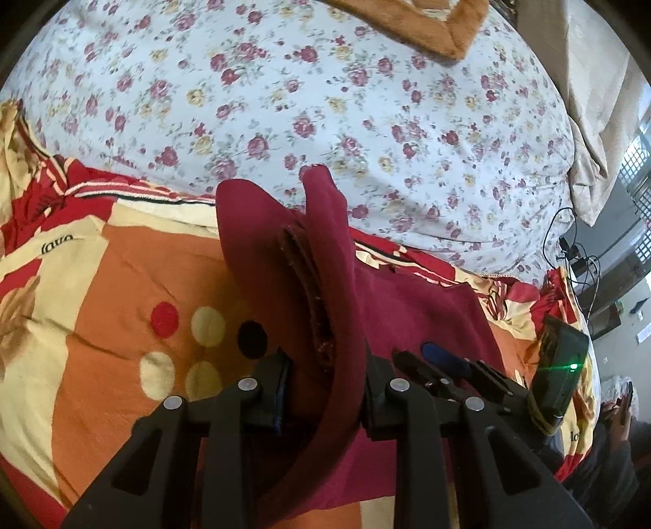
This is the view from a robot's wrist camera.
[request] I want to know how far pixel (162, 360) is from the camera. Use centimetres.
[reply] approximately 15.0 centimetres
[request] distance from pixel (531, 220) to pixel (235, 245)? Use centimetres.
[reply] approximately 64.0 centimetres
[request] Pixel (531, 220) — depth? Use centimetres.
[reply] approximately 44.1 centimetres
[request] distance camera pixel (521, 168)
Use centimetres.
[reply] approximately 39.4 centimetres
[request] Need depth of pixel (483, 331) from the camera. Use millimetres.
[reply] approximately 286 millimetres
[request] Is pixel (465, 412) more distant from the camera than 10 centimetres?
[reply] no
